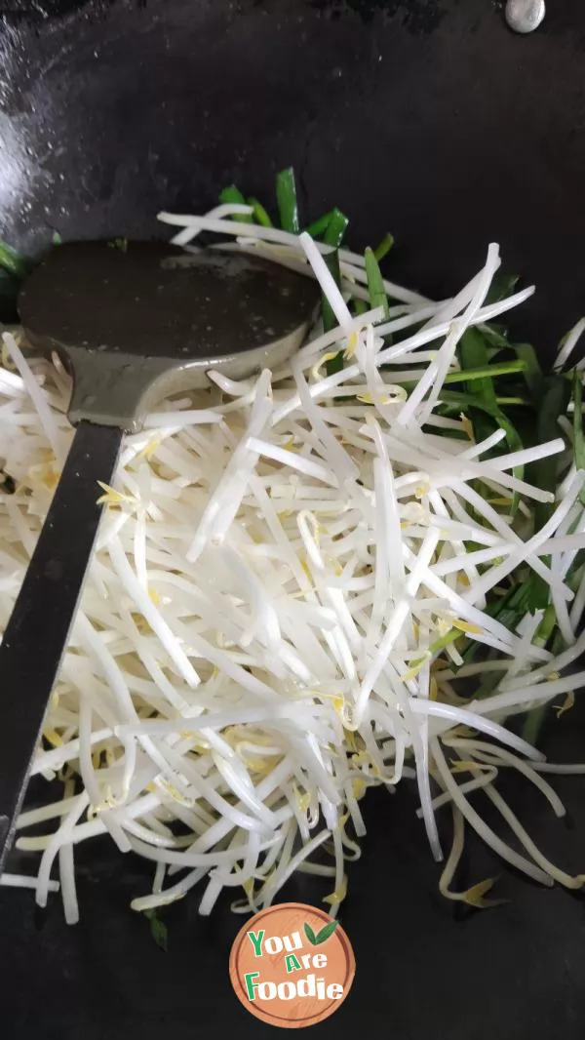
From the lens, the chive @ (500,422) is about 347 mm away.
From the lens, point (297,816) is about 329 mm away.
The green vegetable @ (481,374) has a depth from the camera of 348 mm.
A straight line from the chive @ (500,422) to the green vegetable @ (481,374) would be 18 mm long.
